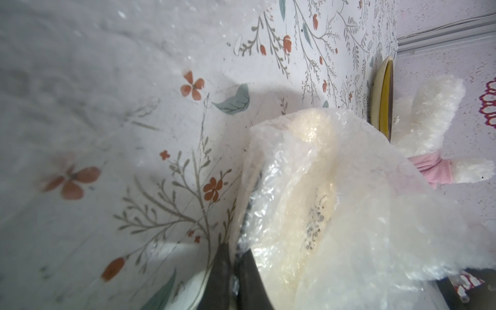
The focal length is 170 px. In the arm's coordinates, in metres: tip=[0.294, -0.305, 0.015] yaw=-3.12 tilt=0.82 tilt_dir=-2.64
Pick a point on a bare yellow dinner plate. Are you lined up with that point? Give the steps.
Bare yellow dinner plate: at (385, 101)
Going straight down, the gripper lands at: (226, 244)
Offset right in the image ≈ 0.379 m
Offset up in the image ≈ 0.112 m
Image right, in the arm's axes = (cos(yaw), sin(yaw)) = (cos(-3.12), sin(-3.12)) = (-1.000, -0.022)
Image up, in the arm's axes = (-sin(yaw), cos(yaw)) = (0.022, -1.000)
Move = offset right × image right + offset up × image up = 0.379 × (-1.000, -0.022) + 0.112 × (0.022, -1.000) = (-0.377, -0.120) m
Target = tip + move = (0.294, -0.305) + (-0.377, -0.120) = (-0.083, -0.425) m
Distance to move = √((-0.377)² + (-0.120)²) = 0.396 m
Lined up (within 0.02 m)? 0.396 ≥ 0.02, so no
